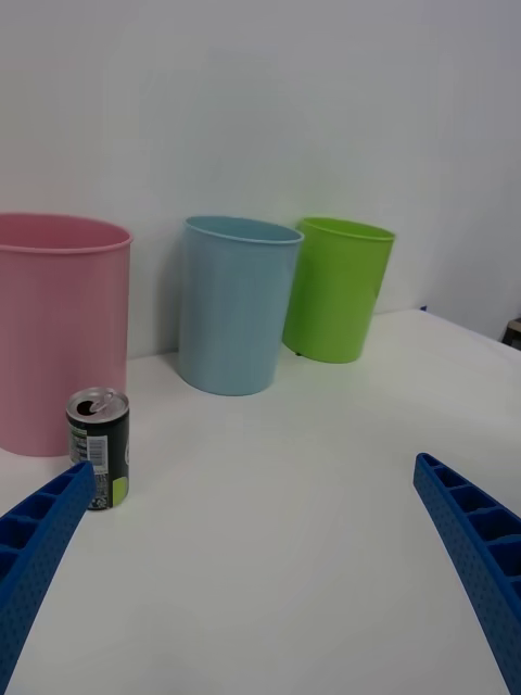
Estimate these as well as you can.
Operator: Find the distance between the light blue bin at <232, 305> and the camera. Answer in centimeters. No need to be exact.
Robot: 54 centimeters
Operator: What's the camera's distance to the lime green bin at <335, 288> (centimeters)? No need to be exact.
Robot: 69 centimeters
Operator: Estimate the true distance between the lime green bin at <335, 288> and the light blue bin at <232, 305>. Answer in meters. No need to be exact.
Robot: 0.22 meters
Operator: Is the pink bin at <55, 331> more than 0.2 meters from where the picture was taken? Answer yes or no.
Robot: Yes
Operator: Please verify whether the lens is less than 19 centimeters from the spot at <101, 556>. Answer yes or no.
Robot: No
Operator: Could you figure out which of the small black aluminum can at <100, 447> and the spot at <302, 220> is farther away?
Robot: The spot at <302, 220>
